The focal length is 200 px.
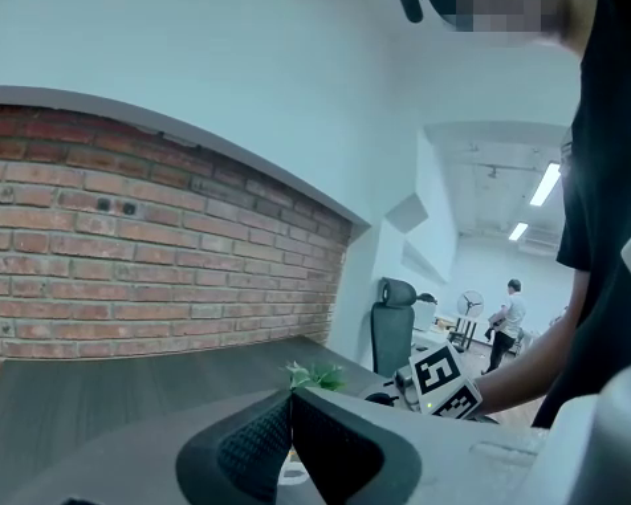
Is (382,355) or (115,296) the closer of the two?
(115,296)

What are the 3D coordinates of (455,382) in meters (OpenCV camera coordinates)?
(0.160, 0.137, 0.172)

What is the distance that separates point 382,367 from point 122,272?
1.166 meters

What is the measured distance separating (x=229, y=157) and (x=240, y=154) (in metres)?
0.046

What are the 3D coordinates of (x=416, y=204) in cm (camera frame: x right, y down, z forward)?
(57.4, -28.0, 109.5)

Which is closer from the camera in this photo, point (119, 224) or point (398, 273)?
point (119, 224)

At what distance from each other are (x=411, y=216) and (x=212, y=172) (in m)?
1.093

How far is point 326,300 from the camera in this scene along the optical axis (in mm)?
1102

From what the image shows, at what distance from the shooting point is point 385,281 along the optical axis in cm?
107.6

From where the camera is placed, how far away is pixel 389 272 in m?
1.212

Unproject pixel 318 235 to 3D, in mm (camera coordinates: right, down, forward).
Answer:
(17, -85, 987)

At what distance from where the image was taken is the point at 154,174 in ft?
1.453

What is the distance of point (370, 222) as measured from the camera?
1104 millimetres

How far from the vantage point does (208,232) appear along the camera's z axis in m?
0.585

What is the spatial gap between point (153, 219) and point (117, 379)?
44.2 centimetres

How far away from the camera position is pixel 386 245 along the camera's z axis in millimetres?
1148

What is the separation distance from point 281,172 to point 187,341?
0.647m

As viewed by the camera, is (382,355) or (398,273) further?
(398,273)

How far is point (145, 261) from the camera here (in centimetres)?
44.2

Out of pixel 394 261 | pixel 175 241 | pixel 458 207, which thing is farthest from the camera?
pixel 458 207

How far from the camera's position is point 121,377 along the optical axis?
308 millimetres

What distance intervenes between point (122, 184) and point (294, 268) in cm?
69.8

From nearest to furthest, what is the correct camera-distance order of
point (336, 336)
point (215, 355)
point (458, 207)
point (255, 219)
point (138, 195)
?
point (138, 195) → point (215, 355) → point (255, 219) → point (336, 336) → point (458, 207)
